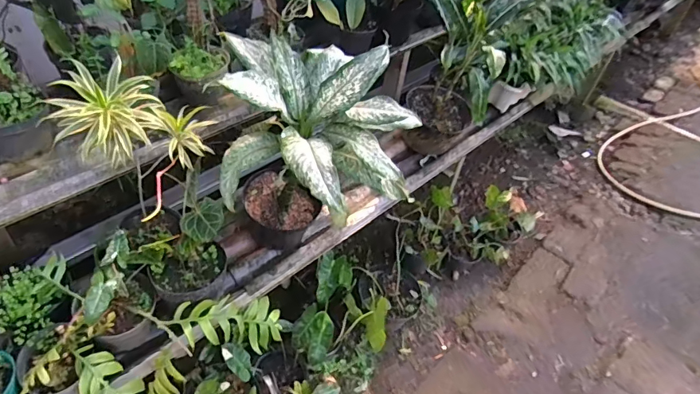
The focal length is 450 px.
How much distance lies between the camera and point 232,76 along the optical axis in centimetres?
85.3

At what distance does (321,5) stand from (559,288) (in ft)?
4.773

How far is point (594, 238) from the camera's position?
2.219 m

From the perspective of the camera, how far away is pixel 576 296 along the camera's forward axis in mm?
1927

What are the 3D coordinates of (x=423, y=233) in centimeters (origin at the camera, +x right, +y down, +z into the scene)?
(28.3, 14.1, 184.3)

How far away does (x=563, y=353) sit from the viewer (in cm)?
174.2

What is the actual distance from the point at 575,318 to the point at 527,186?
0.847 metres

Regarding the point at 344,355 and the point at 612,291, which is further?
the point at 612,291

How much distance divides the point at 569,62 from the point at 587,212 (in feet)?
2.493

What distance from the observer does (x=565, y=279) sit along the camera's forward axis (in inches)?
77.52

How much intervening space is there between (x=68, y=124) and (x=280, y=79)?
457mm

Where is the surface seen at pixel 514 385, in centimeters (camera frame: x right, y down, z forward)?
(54.3, 63.3, 163.7)

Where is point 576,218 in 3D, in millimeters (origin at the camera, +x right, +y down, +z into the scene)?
(1080, 95, 2324)

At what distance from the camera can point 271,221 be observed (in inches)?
49.82

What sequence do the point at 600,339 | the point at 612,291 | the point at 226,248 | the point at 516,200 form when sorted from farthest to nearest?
the point at 516,200, the point at 612,291, the point at 600,339, the point at 226,248

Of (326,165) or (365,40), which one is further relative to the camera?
(365,40)

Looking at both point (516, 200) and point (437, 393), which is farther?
point (516, 200)

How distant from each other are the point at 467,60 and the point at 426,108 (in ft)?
0.795

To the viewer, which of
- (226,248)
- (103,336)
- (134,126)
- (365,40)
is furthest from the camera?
(365,40)

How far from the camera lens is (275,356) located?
1.491m

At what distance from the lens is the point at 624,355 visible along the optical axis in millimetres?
1736

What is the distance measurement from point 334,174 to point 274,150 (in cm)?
21.7

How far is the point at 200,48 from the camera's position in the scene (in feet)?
3.808
